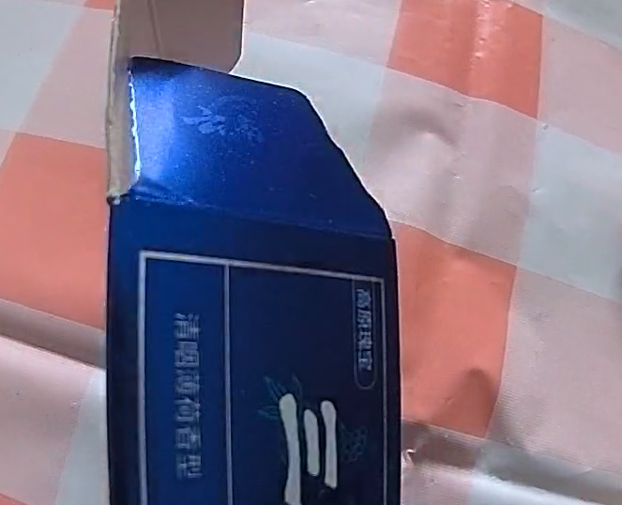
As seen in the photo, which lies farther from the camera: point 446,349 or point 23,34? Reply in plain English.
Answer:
As for point 446,349 and point 23,34, the farther away is point 23,34.
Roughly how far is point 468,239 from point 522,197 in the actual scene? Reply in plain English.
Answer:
The direct distance between point 468,239 and point 522,197 works out to 2.6 centimetres.
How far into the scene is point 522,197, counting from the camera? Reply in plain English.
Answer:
The distance from the camera to point 522,197 is 18.3 centimetres.
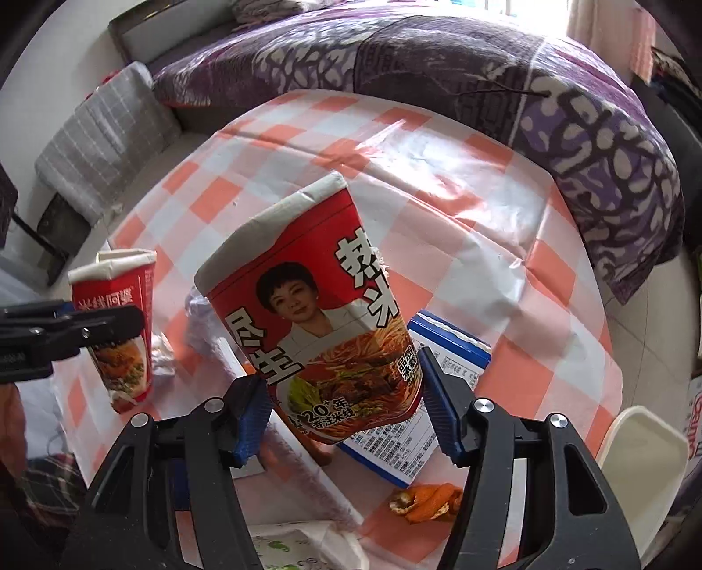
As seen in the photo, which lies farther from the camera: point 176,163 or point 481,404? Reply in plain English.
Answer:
As for point 176,163 and point 481,404, the farther away is point 176,163.
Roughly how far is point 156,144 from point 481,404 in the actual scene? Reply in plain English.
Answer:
The direct distance between point 156,144 and point 481,404 works out to 148.0 centimetres.
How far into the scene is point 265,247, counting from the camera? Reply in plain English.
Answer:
The distance from the camera to point 265,247 is 6.7 centimetres.
